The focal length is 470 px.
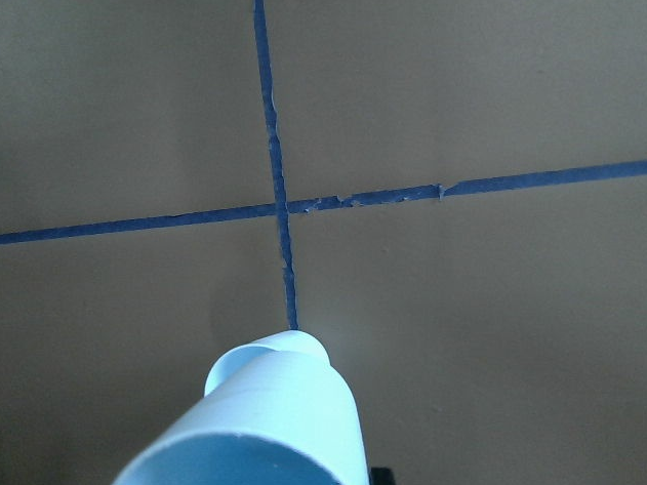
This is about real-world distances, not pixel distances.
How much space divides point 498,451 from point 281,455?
0.258 metres

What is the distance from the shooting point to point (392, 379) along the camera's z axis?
0.368 m

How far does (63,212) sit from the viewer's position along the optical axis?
1.415 ft

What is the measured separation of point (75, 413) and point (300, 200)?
11.59 inches

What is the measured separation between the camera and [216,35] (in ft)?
1.265

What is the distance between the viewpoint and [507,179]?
0.339 m

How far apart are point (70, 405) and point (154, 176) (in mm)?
230

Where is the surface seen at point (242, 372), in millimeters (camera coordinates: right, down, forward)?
(-27, 44, 161)

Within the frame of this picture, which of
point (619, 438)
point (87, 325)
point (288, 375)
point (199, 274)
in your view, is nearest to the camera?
point (288, 375)

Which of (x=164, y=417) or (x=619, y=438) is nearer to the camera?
(x=619, y=438)

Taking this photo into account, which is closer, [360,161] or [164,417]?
[360,161]

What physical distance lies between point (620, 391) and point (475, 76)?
9.60 inches

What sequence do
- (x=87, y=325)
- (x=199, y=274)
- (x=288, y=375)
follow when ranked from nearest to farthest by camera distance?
(x=288, y=375) → (x=199, y=274) → (x=87, y=325)

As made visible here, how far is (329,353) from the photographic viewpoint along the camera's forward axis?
1.242 ft

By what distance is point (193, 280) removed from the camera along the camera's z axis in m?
0.404

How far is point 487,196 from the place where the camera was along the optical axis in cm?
34.3

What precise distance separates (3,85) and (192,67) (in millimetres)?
194

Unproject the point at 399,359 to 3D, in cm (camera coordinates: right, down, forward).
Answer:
(5.8, 9.0, 36.5)

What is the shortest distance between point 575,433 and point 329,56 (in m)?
0.331

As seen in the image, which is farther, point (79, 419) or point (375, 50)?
point (79, 419)

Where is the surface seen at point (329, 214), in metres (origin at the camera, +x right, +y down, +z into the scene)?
(0.005, -0.022, 0.372)

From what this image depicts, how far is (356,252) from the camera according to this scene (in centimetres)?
36.8

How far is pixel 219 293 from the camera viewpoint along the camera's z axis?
39.9cm
